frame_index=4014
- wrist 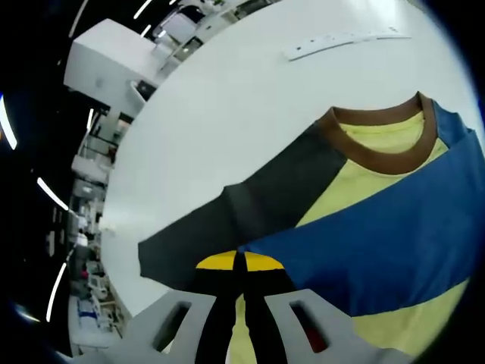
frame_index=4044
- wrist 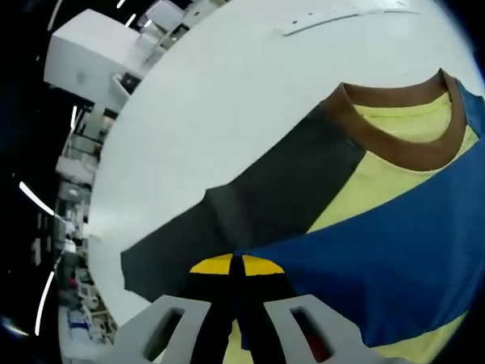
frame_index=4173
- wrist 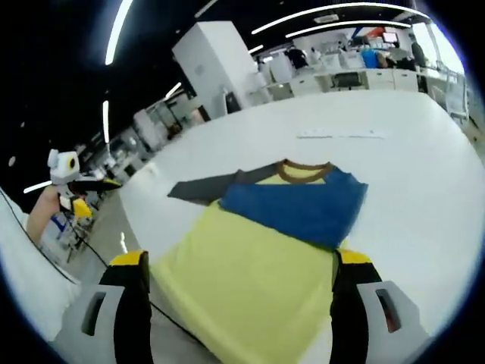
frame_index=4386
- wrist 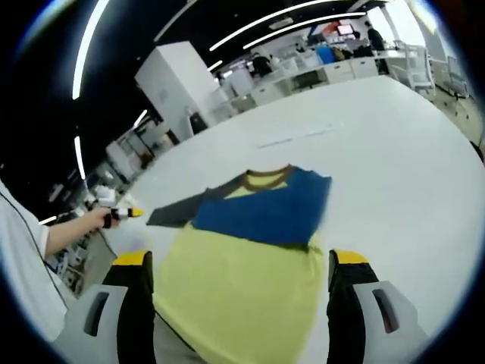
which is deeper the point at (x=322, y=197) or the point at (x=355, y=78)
The point at (x=355, y=78).
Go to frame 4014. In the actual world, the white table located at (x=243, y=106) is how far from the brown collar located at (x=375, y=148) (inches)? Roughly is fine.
~8 in.
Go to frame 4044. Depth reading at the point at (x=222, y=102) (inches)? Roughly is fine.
~8 in.
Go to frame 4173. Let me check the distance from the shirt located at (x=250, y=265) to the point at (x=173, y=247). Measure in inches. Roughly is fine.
~8 in.
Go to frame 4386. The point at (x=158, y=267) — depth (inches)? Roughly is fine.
~14 in.
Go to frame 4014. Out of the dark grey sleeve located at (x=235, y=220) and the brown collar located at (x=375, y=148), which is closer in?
The brown collar.
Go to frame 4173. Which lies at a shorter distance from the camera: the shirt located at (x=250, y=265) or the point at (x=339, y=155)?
The shirt located at (x=250, y=265).
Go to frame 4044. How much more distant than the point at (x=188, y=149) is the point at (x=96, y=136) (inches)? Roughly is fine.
~144 in.
